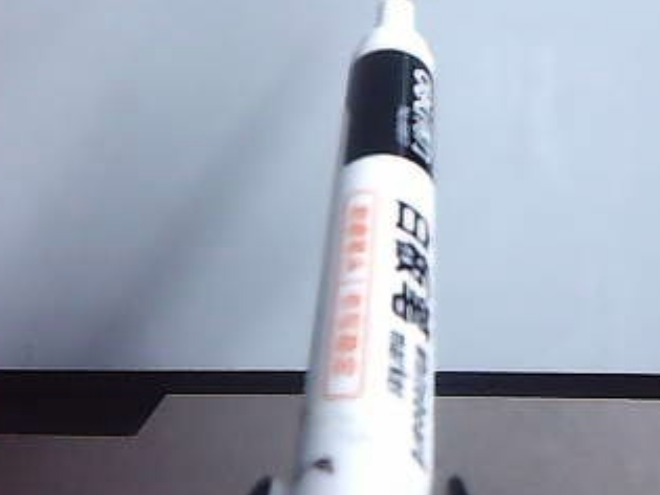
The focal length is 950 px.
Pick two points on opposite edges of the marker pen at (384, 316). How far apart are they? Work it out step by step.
Physical span ≈ 1.4 cm
Endpoints: (319, 307), (433, 324)
Apparent span = sqrt((433 - 319)^2 + (324 - 307)^2) = 115 px
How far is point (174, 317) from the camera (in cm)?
46.3
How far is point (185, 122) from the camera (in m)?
0.394
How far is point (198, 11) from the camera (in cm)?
36.2
